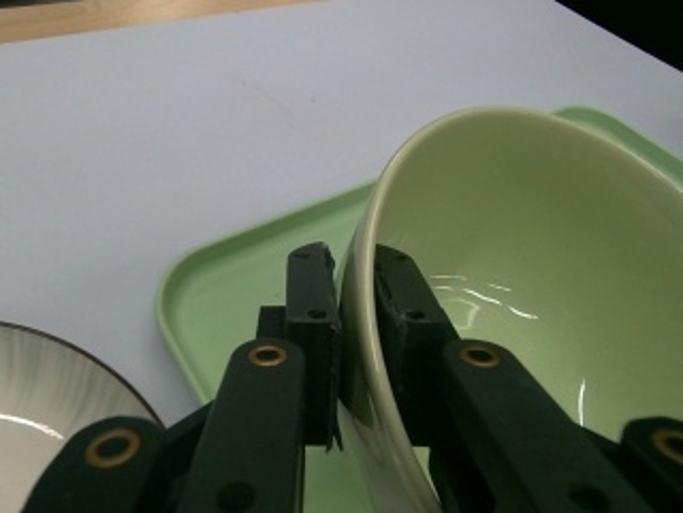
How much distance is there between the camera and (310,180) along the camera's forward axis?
0.906ft

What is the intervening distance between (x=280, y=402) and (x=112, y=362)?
0.149 meters

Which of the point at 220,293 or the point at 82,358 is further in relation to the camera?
the point at 220,293

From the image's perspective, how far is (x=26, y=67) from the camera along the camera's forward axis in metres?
0.284

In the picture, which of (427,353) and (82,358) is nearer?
(427,353)

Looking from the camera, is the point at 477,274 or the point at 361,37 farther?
the point at 361,37

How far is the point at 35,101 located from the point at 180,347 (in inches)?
7.72

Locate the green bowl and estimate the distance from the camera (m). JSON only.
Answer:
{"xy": [583, 311], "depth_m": 0.142}

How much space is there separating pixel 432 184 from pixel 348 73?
0.279m

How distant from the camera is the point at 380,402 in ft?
0.230

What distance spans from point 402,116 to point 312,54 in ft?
0.311

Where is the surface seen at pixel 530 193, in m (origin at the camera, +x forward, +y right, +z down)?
(0.129, 0.050, -0.017)

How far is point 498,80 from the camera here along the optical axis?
411 mm

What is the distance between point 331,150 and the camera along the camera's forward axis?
0.983 feet

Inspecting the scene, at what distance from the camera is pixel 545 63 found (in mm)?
453

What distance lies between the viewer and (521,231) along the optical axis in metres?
0.141

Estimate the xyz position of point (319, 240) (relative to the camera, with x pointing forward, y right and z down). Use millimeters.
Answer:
(245, -12, -8)

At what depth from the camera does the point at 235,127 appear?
29.3 cm
